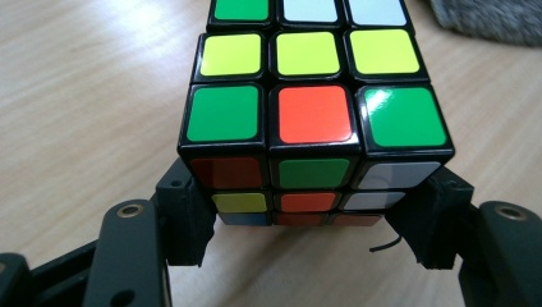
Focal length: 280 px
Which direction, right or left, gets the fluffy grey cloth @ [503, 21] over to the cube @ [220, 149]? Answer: left
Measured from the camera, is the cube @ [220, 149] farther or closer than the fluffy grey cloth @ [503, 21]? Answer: closer
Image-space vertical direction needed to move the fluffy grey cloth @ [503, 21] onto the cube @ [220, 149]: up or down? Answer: down
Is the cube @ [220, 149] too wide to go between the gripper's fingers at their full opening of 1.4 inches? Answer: no
